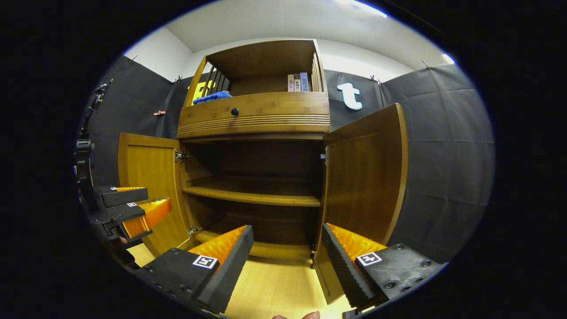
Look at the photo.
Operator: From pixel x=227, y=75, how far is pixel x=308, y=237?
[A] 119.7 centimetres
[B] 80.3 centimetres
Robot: A
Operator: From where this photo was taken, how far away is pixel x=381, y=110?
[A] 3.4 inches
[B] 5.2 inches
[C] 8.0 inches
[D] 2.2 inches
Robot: B
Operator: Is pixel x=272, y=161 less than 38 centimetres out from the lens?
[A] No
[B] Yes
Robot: A
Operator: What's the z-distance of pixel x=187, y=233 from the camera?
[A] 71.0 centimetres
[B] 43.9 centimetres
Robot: B
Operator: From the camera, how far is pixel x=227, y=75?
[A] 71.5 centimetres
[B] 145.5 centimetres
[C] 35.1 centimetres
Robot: A
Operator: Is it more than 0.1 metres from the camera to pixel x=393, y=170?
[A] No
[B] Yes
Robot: B
